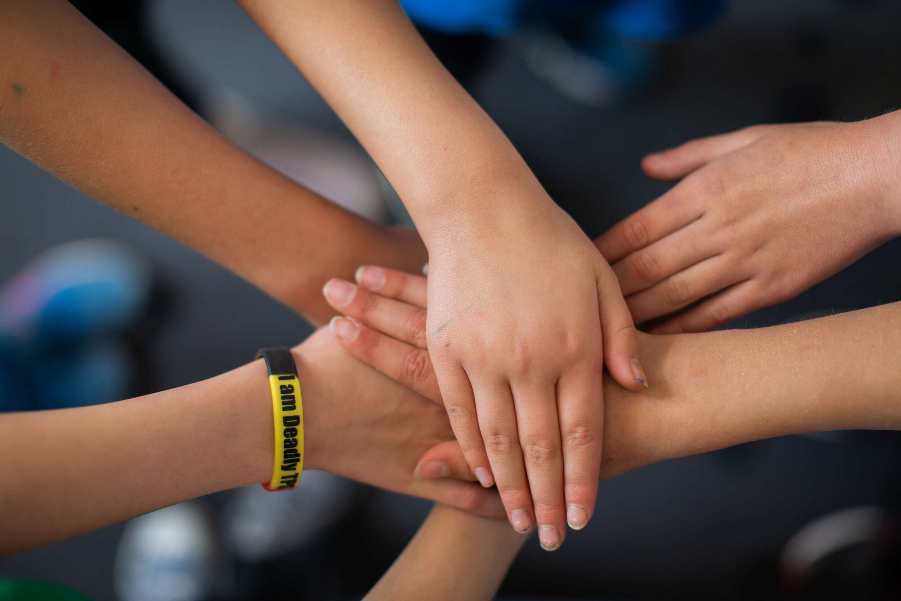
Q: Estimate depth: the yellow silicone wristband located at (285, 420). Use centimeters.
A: Roughly 30.1 centimeters from the viewpoint.
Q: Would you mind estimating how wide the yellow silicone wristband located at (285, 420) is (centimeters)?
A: Around 1.2 centimeters across.
